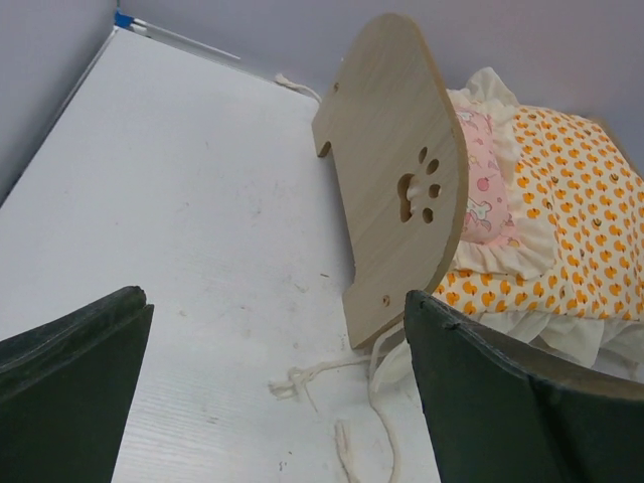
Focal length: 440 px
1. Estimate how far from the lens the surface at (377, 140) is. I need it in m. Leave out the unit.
0.520
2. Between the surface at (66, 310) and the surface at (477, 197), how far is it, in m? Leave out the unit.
0.452
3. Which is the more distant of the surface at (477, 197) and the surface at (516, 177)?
surface at (516, 177)
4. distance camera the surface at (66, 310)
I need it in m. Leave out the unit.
0.435
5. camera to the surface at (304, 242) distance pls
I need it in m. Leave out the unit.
0.598
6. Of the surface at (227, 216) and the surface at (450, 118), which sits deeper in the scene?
surface at (227, 216)
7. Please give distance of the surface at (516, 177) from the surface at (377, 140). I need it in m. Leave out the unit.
0.185
